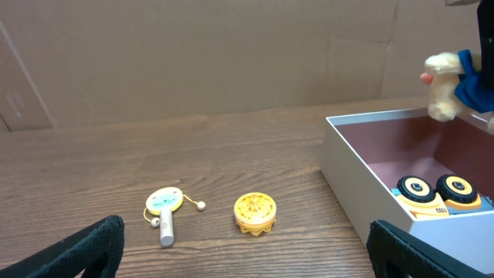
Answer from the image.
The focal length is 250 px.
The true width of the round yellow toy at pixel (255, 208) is forty-eight millimetres.
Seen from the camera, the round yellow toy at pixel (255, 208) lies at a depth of three hundred four millimetres.
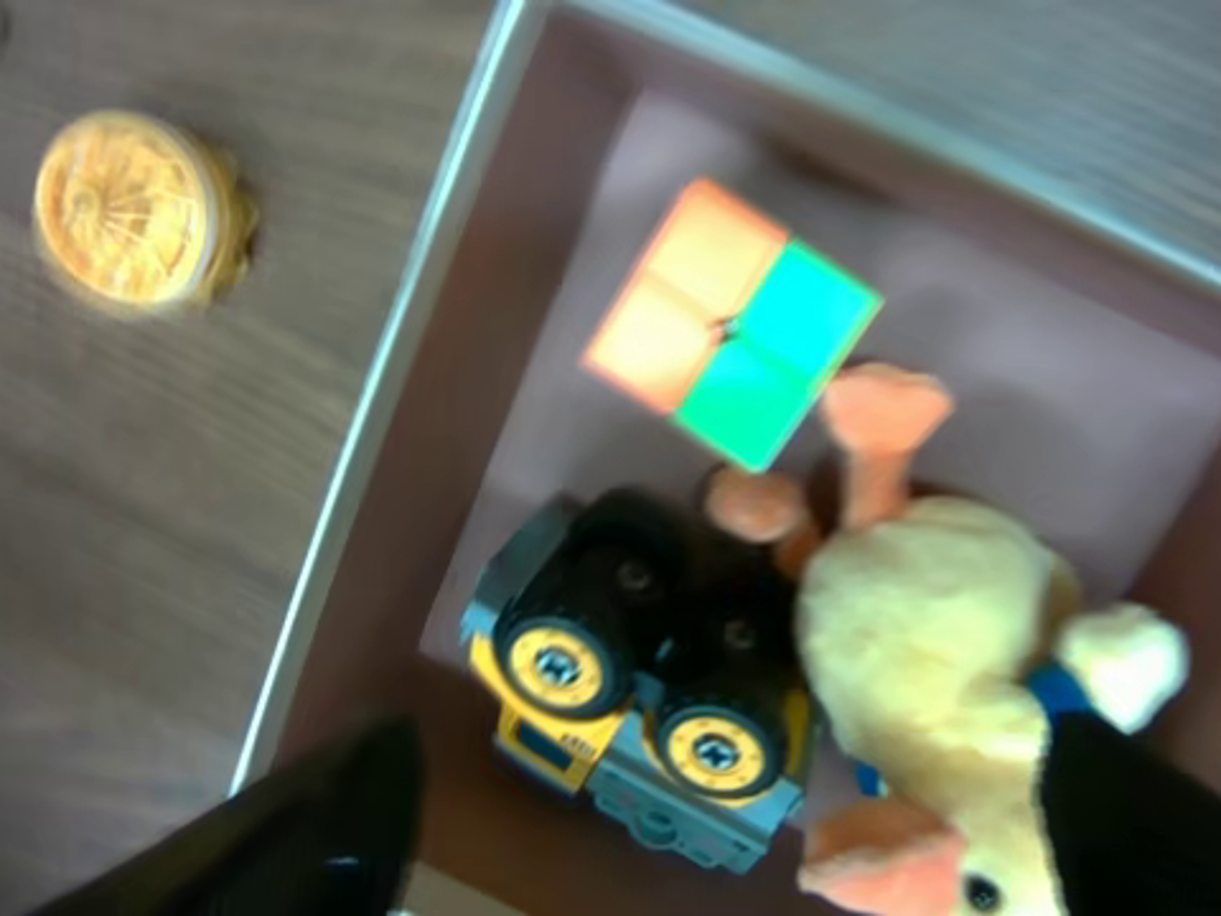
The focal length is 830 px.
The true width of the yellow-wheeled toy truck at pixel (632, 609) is ninety-one millimetres.
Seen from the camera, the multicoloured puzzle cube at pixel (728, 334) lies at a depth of one hundred eighty-eight millimetres.
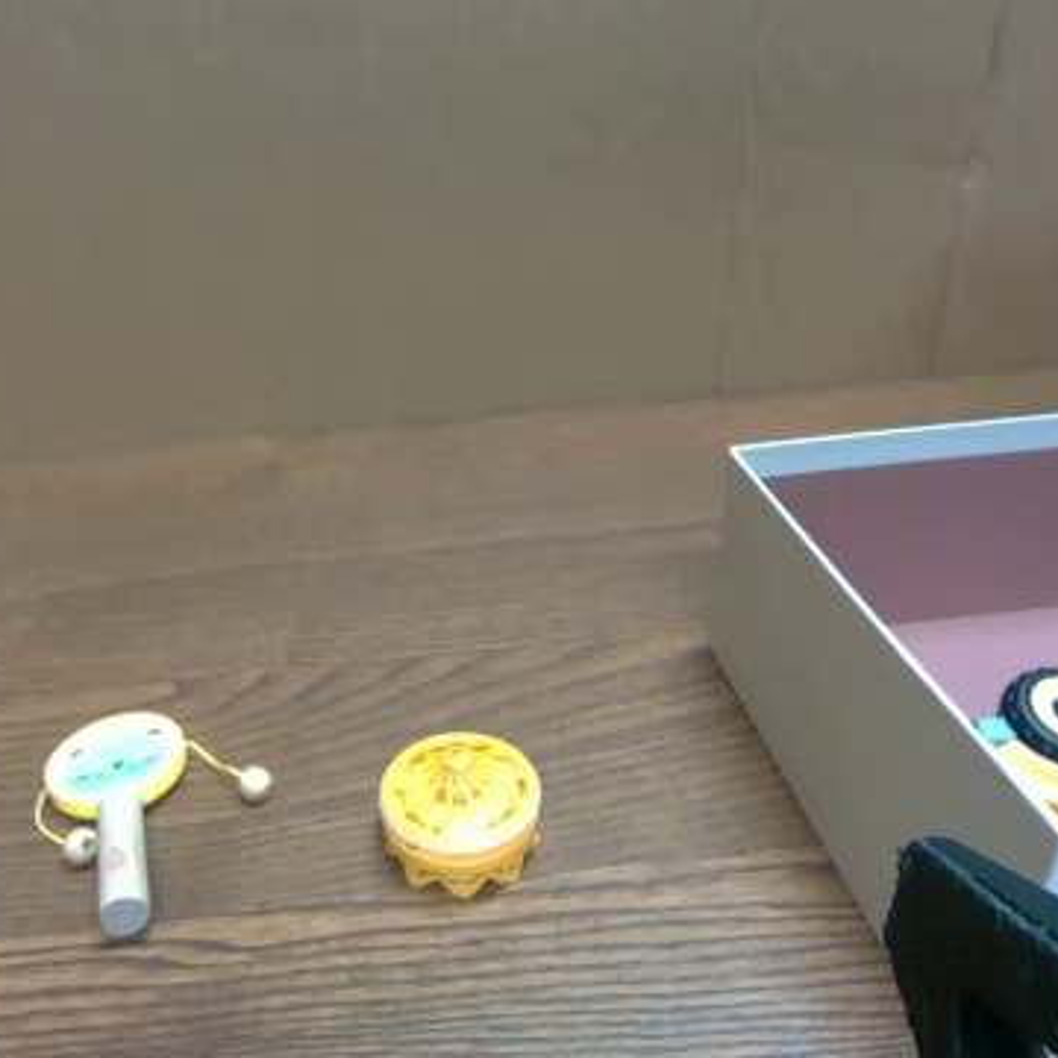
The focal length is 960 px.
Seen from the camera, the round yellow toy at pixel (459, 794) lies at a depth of three hundred four millimetres.
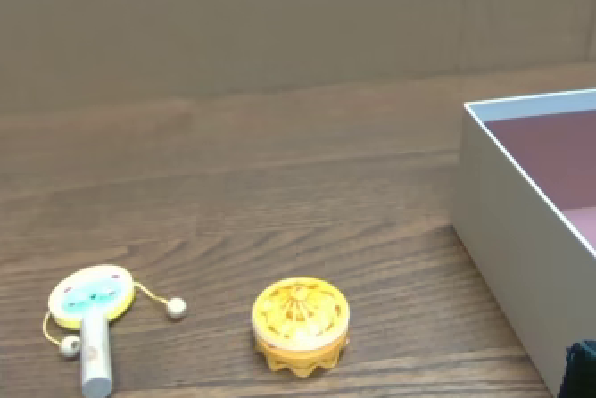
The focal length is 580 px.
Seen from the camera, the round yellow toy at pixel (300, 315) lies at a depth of three hundred five millimetres.
